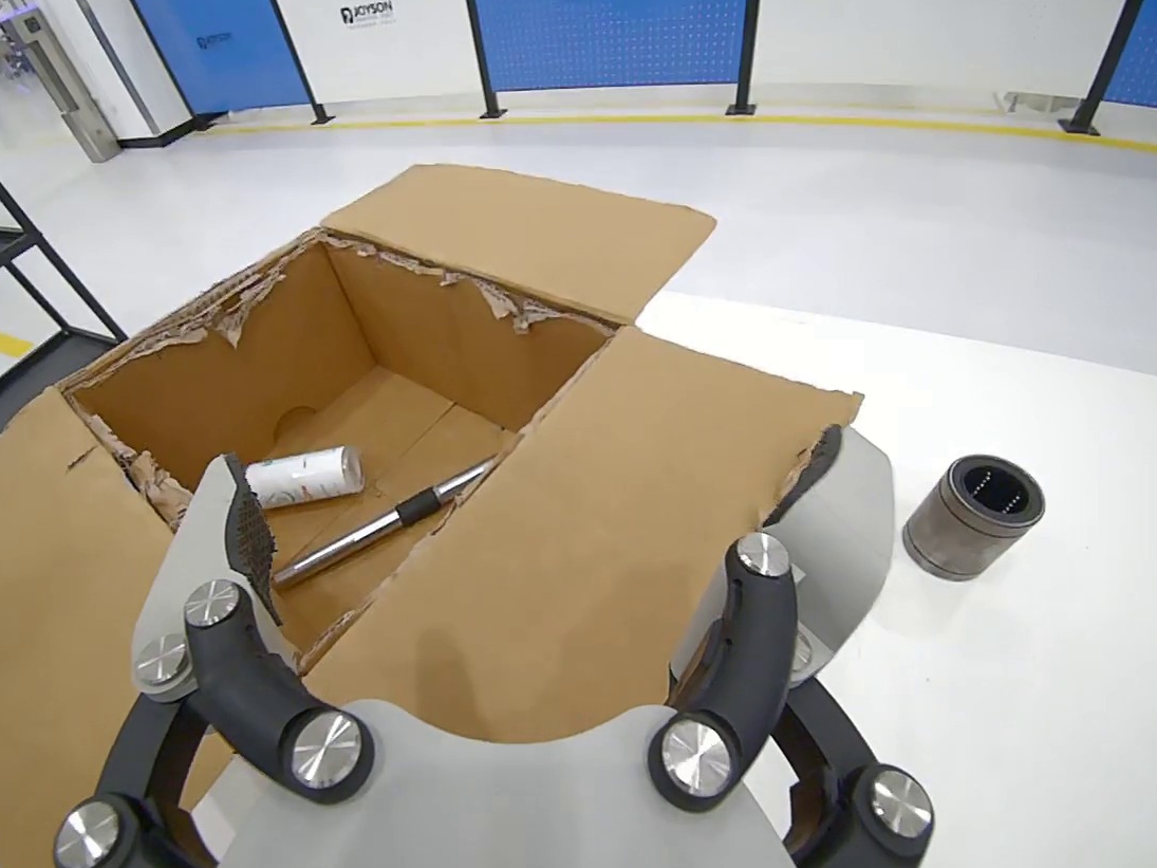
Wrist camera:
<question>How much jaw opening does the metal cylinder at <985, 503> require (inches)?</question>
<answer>Maybe 2.0 inches.</answer>
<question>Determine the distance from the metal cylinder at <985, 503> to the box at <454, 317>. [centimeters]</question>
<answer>About 37.7 centimeters.</answer>
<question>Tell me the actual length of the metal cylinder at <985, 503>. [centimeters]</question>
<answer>8.4 centimeters end to end.</answer>
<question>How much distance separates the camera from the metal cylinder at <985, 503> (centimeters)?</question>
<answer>It's about 29.5 centimeters away.</answer>
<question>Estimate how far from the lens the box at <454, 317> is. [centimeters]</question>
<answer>Maybe 39.5 centimeters.</answer>
